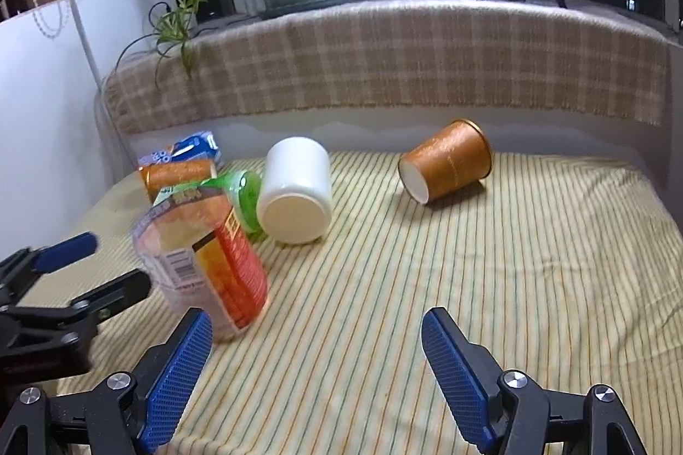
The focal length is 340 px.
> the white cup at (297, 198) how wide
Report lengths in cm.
It measures about 6.4 cm.
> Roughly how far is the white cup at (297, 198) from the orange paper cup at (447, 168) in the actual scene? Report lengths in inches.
approx 5.8 in
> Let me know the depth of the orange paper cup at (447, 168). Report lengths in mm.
Roughly 306 mm.
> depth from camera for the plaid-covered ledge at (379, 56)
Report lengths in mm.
About 374 mm.
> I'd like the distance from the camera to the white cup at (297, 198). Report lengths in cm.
About 28.7 cm.
